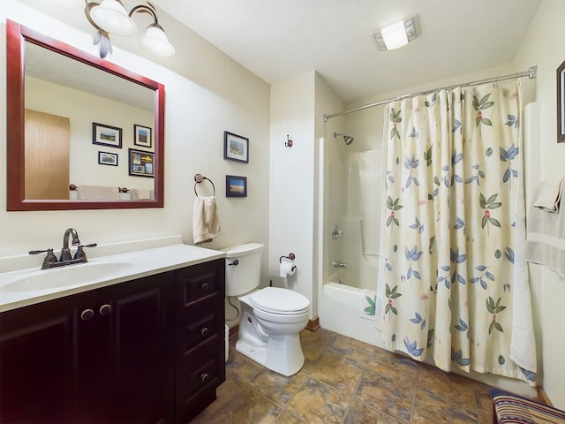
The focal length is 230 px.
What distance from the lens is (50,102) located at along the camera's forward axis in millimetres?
1099

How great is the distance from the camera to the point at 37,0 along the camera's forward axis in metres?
1.05

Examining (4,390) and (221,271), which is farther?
(221,271)

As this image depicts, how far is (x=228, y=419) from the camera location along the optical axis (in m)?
1.27

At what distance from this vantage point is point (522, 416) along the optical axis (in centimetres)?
82

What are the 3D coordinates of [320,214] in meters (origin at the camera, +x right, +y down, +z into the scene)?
(0.36, 0.02, 2.19)

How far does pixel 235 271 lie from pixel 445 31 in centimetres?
226

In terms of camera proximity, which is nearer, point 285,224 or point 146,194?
point 146,194

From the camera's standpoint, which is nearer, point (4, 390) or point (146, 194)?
point (4, 390)

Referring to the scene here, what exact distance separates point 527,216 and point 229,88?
217 centimetres

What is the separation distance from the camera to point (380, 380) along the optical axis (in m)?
1.57

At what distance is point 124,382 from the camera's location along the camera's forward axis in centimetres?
96

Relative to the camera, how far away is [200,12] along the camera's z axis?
150 cm

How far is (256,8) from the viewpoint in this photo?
145 centimetres

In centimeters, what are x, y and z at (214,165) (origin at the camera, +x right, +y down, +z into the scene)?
(-54, -37, 184)

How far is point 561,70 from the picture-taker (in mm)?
1093

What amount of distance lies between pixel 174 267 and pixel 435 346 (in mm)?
1733

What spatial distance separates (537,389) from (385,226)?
1277mm

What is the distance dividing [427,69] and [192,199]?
2328 millimetres

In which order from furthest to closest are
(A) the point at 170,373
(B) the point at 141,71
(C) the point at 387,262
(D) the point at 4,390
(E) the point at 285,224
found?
(E) the point at 285,224
(C) the point at 387,262
(B) the point at 141,71
(A) the point at 170,373
(D) the point at 4,390

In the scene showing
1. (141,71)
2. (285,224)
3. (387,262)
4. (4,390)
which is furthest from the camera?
(285,224)

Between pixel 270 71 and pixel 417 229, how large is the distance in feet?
6.08

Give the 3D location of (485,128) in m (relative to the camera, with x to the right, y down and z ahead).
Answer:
(1.30, -0.53, 1.48)
